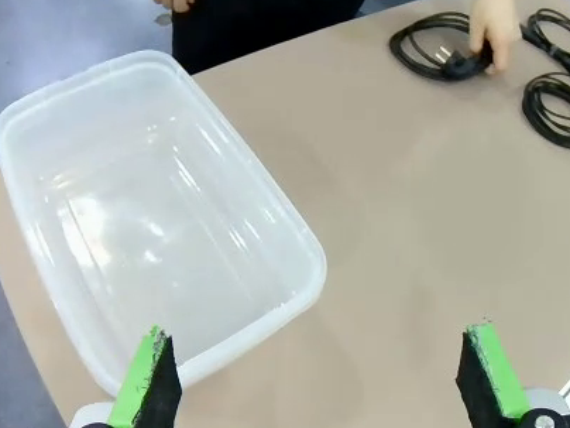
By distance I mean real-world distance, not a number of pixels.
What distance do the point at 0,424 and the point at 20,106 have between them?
43.25 inches

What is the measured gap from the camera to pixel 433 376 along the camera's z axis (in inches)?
19.07

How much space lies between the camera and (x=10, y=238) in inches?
20.45

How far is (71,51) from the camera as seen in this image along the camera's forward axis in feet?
6.404

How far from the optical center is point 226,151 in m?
0.479

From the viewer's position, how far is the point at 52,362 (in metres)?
0.453

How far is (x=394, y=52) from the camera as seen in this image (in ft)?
2.411

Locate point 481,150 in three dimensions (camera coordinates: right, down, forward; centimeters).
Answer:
(26.7, -8.7, 65.9)

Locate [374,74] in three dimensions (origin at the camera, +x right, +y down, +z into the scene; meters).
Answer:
(0.128, -0.202, 0.714)

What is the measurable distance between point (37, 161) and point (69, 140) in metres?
0.044

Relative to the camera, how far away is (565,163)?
668mm

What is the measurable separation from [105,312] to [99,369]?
0.141 meters

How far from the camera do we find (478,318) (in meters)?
0.524

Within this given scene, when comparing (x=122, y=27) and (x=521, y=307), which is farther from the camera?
(x=122, y=27)

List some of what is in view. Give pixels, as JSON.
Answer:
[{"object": "cables", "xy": [438, 48]}, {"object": "clear plastic bin", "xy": [151, 215]}]

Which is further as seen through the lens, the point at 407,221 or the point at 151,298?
the point at 407,221

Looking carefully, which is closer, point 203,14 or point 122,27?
point 203,14

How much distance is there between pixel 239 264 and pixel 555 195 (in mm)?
435
